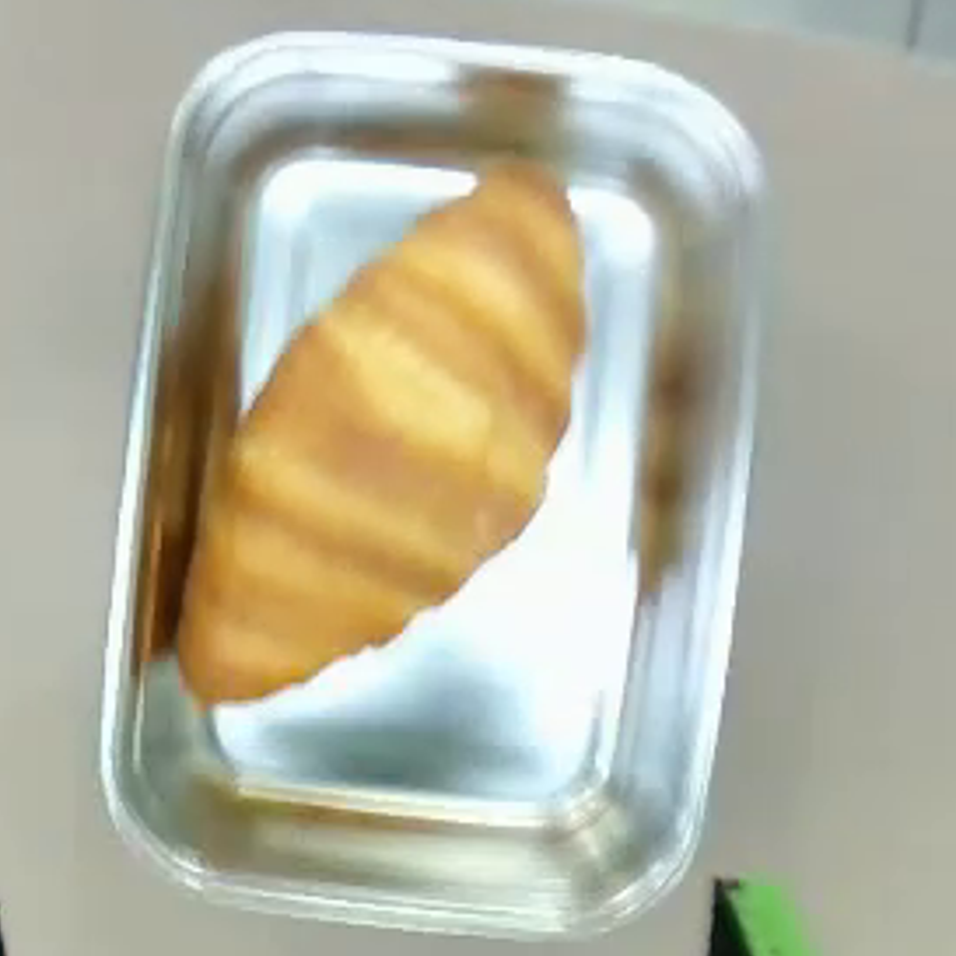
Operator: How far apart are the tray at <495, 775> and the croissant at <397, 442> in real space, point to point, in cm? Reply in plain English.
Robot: The croissant at <397, 442> lies at a distance from the tray at <495, 775> of about 9.6 cm.
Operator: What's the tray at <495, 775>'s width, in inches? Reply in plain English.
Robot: The physical width of the tray at <495, 775> comes out to 5.0 in.
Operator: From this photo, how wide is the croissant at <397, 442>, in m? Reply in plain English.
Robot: In reality, the croissant at <397, 442> is 0.063 m wide.
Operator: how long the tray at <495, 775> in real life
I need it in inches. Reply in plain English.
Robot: The longest measurement of the tray at <495, 775> is around 7.3 in.
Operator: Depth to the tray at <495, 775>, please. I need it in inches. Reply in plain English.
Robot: The tray at <495, 775> sits 12.2 in from the camera.
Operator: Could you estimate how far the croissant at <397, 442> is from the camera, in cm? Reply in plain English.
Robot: Relative to the camera, the croissant at <397, 442> sits at a depth of 26.0 cm.
